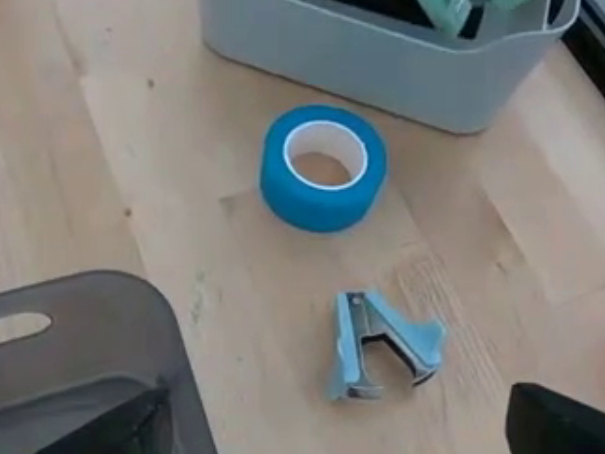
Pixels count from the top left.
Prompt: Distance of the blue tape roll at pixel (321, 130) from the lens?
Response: The depth is 31.2 cm.

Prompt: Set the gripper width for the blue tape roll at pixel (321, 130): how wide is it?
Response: Around 6.2 cm, I'd say.

